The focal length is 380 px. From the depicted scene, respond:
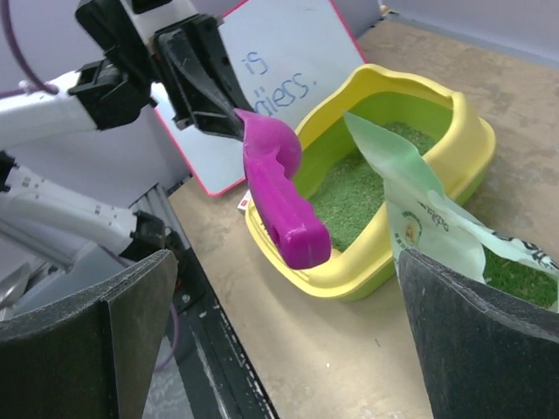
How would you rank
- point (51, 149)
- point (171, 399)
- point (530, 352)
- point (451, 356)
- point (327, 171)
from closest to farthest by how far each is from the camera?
point (530, 352)
point (451, 356)
point (171, 399)
point (327, 171)
point (51, 149)

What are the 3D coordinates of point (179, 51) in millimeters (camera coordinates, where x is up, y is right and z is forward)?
(141, -89, 340)

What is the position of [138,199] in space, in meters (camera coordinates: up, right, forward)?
(0.025, -0.360, 0.981)

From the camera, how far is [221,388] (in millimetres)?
578

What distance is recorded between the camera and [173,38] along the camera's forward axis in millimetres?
336

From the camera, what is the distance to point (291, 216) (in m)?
0.178

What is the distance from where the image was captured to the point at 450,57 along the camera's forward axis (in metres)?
0.764

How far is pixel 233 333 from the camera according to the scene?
2.077ft

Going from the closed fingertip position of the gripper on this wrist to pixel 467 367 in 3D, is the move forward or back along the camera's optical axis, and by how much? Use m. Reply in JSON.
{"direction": "back", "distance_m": 0.059}

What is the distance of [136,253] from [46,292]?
441mm

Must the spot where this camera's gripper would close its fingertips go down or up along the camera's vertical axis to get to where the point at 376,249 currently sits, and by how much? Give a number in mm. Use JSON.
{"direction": "down", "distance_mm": 33}

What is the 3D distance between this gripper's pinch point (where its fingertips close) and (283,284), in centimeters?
50.3

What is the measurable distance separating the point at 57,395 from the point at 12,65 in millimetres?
843

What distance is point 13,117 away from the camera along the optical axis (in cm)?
45.2

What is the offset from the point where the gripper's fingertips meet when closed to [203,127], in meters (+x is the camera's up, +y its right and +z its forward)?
(0.102, -0.080, 0.242)

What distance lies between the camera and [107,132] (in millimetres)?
853

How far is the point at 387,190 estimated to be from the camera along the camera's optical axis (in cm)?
39.5

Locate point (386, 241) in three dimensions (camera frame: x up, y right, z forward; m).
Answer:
(-0.040, 0.135, 0.474)

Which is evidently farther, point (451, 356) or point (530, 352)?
point (451, 356)

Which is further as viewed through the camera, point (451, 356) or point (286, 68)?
point (286, 68)

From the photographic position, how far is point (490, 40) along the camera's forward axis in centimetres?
74.1

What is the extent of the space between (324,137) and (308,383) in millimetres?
409

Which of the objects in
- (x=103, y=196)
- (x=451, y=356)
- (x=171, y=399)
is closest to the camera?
(x=451, y=356)

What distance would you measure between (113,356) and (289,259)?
91 millimetres

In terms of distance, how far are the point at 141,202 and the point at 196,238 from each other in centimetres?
24.8

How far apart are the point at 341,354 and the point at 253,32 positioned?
2.012 ft

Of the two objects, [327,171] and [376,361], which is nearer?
[376,361]
